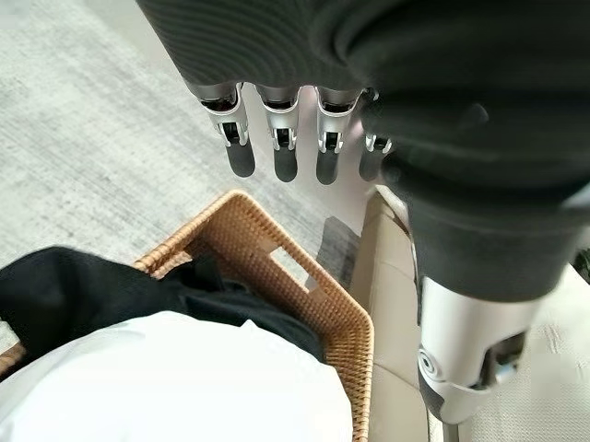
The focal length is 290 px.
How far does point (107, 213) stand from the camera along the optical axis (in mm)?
493

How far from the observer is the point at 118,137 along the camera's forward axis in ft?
2.012

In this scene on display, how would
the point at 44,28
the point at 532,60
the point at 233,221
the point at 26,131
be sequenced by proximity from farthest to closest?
the point at 44,28
the point at 26,131
the point at 233,221
the point at 532,60

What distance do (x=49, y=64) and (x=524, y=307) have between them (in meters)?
0.897

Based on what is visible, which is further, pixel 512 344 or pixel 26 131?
pixel 26 131

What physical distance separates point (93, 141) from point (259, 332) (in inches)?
21.69

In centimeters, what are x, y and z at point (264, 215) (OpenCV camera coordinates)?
(-4.8, -2.7, 36.6)

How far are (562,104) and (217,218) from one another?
36.1cm

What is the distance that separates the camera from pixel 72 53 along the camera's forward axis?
67.7cm

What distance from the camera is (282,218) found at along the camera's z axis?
0.805 metres

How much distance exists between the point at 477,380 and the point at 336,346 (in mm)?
368

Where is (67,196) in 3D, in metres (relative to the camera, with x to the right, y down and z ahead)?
(-0.382, -0.066, 0.468)

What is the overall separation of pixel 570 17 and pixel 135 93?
90.7cm

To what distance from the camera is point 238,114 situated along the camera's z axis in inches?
5.51

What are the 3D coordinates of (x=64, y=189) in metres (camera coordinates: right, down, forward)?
(-0.390, -0.078, 0.473)

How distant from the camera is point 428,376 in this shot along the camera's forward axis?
0.261 ft

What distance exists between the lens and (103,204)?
49.9 centimetres

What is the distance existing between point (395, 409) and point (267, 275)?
0.224 metres

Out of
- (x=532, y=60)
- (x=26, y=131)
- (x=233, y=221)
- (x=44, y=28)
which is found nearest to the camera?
(x=532, y=60)

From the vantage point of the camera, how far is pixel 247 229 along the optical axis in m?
0.379

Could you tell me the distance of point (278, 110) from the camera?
142 mm

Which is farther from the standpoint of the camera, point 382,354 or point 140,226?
point 140,226

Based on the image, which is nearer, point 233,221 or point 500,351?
point 500,351
